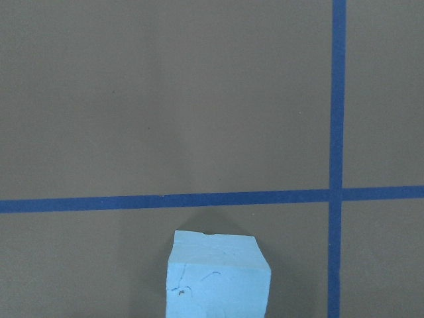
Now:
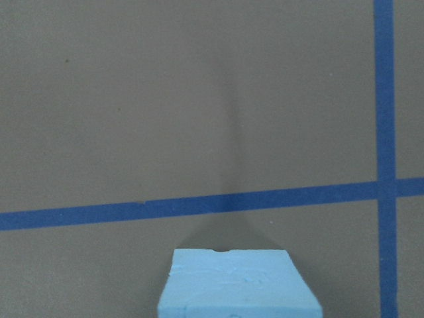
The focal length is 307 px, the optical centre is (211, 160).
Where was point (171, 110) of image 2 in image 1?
[186, 131]
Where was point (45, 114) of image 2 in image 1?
[95, 129]
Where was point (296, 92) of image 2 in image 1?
[275, 123]
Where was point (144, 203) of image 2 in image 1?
[162, 196]
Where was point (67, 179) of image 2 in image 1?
[108, 176]
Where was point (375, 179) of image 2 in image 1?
[328, 187]
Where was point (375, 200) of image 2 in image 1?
[327, 202]
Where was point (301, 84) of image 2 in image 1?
[279, 118]
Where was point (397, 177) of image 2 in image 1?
[343, 187]
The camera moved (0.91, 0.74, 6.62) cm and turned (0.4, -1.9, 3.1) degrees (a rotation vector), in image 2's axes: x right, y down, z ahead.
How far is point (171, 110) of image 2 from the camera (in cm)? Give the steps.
Match in image 1: (186, 131)
Lens distortion: small
Corrected for the turn = (186, 131) rotated by (-0.4, 1.9, -3.1) degrees = (195, 134)
Parallax in x = 195 - 171 = 24 px
Pixels from centre = 195 - 211 = -16 px
Depth = (focal length * move right - pixels from centre * move ahead) / parallax = (307 * 0.91 - (-16) * 6.62) / 24 = (279.37 - (-105.92)) / 24 = 385.29 / 24 = 16.1 cm
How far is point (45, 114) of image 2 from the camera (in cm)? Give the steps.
Match in image 1: (95, 129)
Lens distortion: small
Corrected for the turn = (95, 129) rotated by (-0.4, 1.9, -3.1) degrees = (105, 137)
Parallax in x = 105 - 45 = 60 px
Pixels from centre = 105 - 211 = -106 px
Depth = (focal length * move right - pixels from centre * move ahead) / parallax = (307 * 0.91 - (-106) * 6.62) / 60 = (279.37 - (-701.72)) / 60 = 981.09 / 60 = 16.4 cm
